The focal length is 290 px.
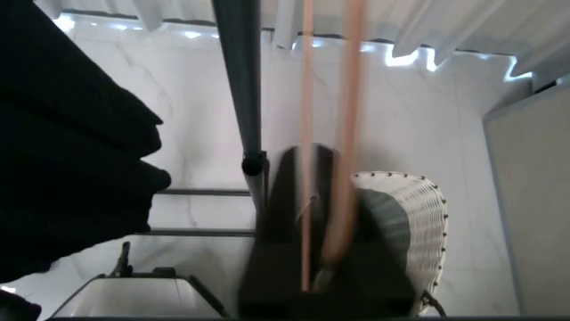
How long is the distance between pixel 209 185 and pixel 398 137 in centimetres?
75.2

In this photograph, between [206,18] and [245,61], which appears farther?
[206,18]

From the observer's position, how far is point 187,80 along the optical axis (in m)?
1.14

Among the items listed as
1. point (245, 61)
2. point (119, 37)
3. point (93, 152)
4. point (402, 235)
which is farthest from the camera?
point (119, 37)

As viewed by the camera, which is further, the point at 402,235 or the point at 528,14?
the point at 528,14

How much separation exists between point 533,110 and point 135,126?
4.167ft

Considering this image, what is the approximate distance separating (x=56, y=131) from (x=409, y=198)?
72.8cm

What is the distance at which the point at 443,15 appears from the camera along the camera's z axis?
100.4 centimetres

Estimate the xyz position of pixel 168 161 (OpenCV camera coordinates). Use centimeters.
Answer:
(-42.6, -0.6, 106.0)

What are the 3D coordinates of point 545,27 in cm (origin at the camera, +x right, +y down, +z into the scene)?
(93.8, -49.2, 103.2)

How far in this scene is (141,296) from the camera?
71.4cm

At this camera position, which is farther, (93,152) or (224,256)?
(224,256)

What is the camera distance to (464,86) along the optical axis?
4.011 feet

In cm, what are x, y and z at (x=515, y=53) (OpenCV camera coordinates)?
(96.4, -46.3, 119.8)

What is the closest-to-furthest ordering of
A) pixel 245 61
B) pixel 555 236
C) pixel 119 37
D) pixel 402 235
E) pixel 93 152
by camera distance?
pixel 245 61, pixel 93 152, pixel 402 235, pixel 555 236, pixel 119 37

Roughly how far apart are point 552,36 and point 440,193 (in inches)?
36.67

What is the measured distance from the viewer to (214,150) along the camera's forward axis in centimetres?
108.2

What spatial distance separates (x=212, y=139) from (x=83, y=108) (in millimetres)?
686

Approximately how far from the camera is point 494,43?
115.8cm

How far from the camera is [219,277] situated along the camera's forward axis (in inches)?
38.95

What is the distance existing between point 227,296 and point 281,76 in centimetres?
84.1

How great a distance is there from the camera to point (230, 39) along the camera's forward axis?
13.3cm

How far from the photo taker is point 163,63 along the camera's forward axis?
3.751 ft
